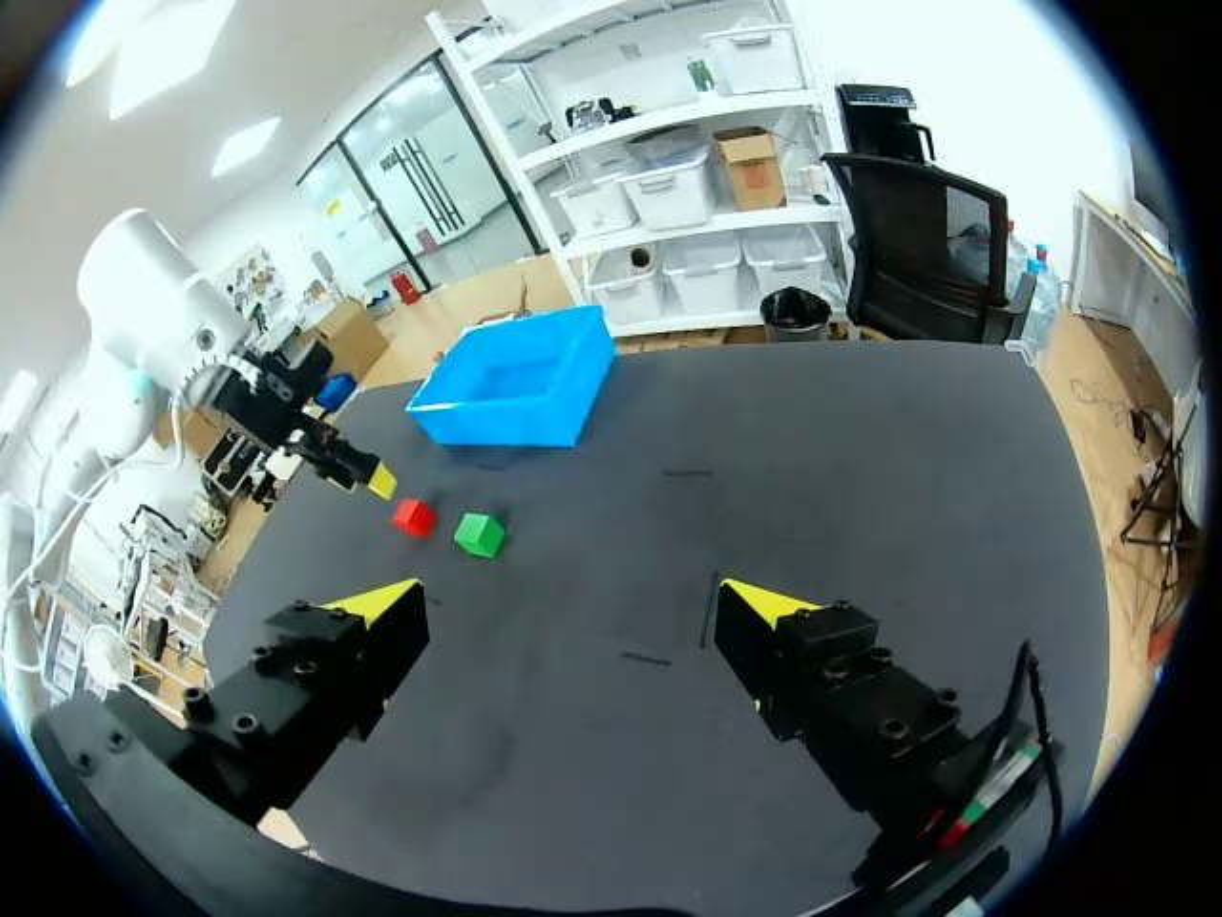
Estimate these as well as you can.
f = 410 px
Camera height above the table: 272 millimeters
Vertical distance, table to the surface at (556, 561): 0 millimeters
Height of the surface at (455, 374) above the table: 46 millimeters
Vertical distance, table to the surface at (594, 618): 0 millimeters
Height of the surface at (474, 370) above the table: 27 millimeters
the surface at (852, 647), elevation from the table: 184 millimeters
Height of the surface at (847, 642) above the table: 185 millimeters
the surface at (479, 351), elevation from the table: 42 millimeters
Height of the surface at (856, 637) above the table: 185 millimeters
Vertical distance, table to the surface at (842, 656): 184 millimeters
